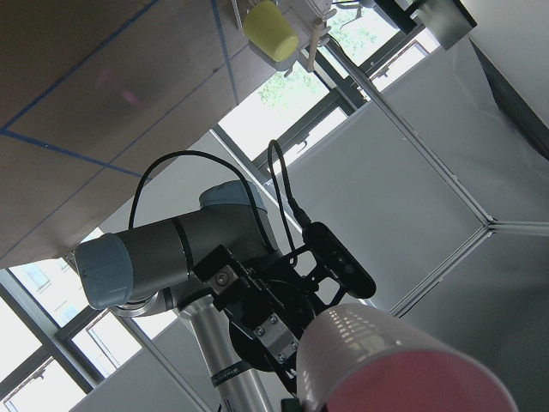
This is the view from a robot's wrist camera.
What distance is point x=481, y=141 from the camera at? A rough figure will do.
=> about 112 inches
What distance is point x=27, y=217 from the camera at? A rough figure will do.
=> about 35 inches
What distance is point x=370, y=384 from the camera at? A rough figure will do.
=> about 7 inches
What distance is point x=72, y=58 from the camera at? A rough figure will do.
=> about 22 inches
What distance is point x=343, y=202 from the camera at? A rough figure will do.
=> about 105 inches
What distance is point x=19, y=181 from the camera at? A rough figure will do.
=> about 29 inches
